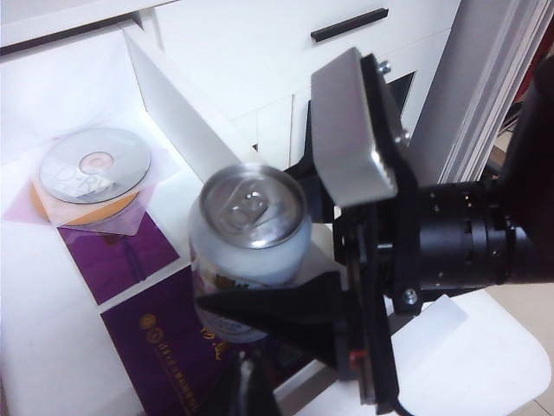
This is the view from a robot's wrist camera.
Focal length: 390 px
Input: Give me the width of the small silver aluminium beer can near (248, 218), please. Use a full sentence.
Output: Measured across, the small silver aluminium beer can near (248, 218) comes to 61 millimeters.
Input: Camera distance of the small silver aluminium beer can near (248, 218)? Use a full sentence.
Output: As far as I can tell, the small silver aluminium beer can near (248, 218) is 191 millimeters from the camera.
